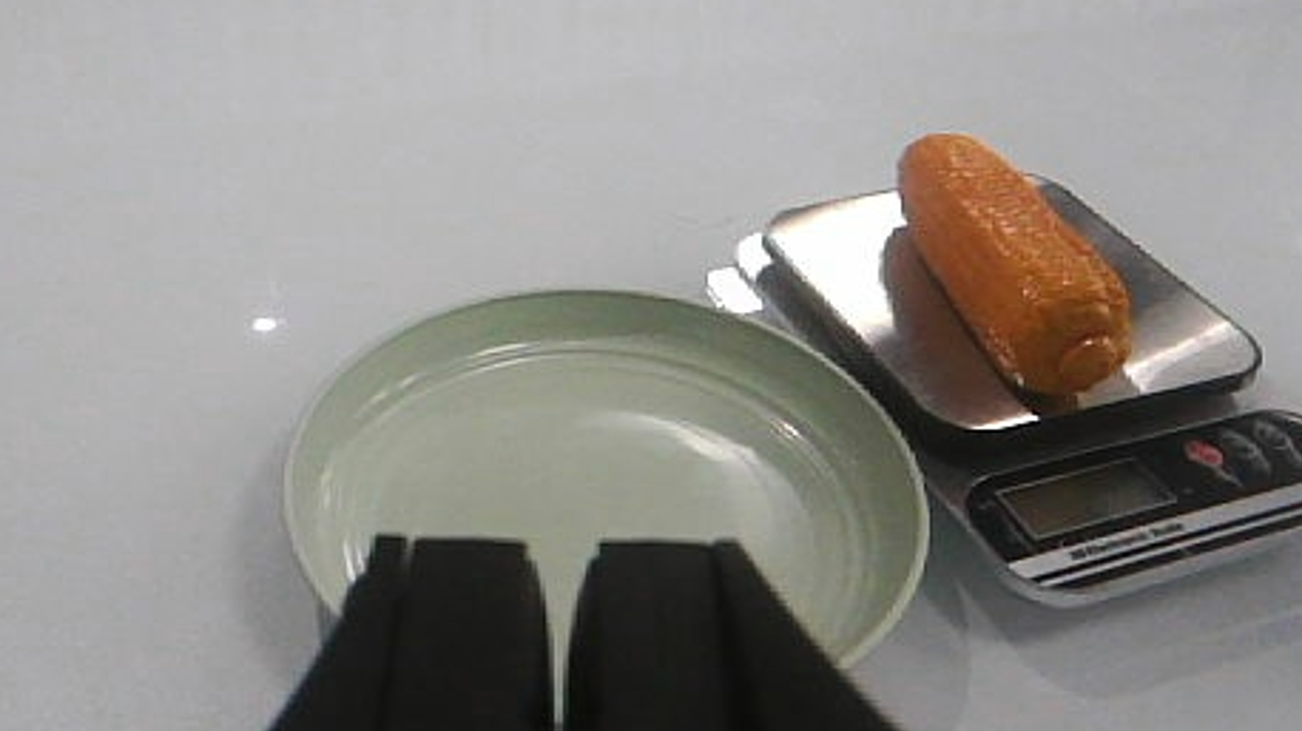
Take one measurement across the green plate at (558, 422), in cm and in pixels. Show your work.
Real size ≈ 19.5 cm
Opposite edges: (292, 460), (920, 485)
Apparent size = √((920 − 292)² + (485 − 460)²) = 628 px
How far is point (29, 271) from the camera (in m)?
0.56
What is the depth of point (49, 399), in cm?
49.9
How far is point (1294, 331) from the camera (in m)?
0.56
